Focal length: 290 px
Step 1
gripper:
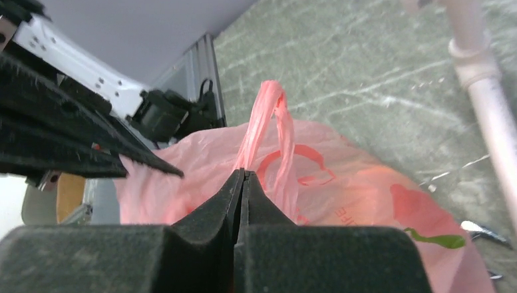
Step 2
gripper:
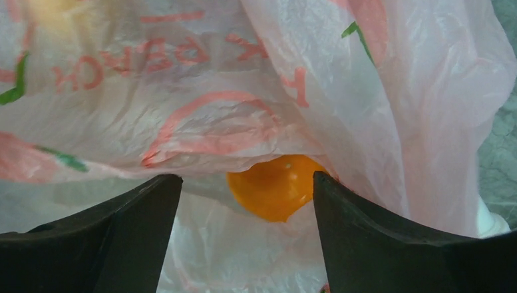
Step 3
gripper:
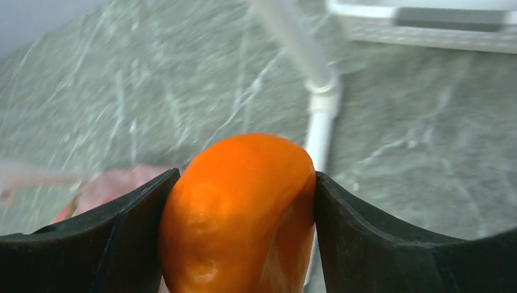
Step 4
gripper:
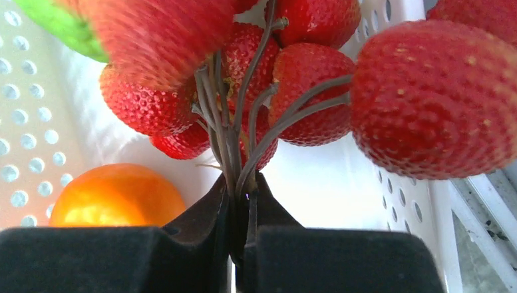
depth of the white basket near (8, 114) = 161mm
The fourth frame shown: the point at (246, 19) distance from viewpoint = 168mm
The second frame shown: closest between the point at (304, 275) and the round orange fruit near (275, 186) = the round orange fruit near (275, 186)
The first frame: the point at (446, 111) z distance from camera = 320mm
